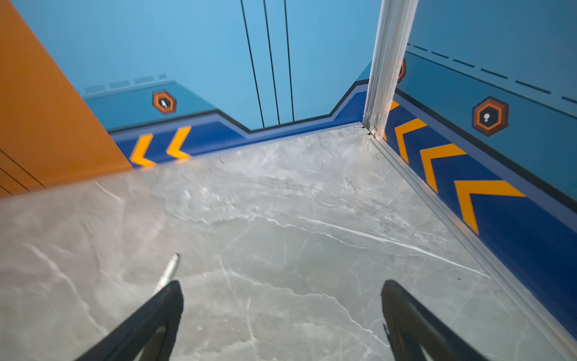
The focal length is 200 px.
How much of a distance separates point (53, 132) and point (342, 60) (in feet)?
1.958

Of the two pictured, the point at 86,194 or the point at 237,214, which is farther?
the point at 86,194

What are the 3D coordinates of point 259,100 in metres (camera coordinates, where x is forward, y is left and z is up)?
(0.439, 0.049, 0.154)

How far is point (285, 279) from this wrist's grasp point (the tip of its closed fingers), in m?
0.170

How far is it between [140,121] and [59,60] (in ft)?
0.443

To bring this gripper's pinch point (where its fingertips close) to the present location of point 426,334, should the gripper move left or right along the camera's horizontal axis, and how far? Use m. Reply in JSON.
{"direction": "right", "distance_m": 0.047}

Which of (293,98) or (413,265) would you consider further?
(293,98)

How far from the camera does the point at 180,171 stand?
421 mm

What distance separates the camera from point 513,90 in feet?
0.767

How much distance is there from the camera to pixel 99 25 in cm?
31.8

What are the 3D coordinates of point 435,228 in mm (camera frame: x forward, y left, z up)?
(276, -210, -66)

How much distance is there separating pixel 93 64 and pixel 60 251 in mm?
291

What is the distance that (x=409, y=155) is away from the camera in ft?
1.385

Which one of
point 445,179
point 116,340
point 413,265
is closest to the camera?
point 116,340

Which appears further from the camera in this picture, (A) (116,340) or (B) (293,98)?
(B) (293,98)

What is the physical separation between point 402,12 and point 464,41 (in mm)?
121

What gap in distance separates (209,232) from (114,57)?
32.5cm

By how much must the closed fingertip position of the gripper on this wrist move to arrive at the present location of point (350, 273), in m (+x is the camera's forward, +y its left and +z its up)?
(0.153, -0.083, -0.061)

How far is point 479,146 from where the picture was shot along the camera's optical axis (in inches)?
11.07

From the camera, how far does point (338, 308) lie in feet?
0.735

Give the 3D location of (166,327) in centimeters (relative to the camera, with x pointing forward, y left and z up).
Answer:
(8.3, 4.8, -5.8)

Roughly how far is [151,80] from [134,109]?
6.9 cm

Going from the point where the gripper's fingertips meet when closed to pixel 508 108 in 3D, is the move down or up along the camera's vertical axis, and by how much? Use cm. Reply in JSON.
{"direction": "up", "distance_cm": 12.6}

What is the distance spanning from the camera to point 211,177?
0.399 metres

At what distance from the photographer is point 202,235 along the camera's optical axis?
30.9 cm

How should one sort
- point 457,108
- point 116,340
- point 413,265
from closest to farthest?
point 116,340 < point 413,265 < point 457,108

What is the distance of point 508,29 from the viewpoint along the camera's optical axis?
0.229 m
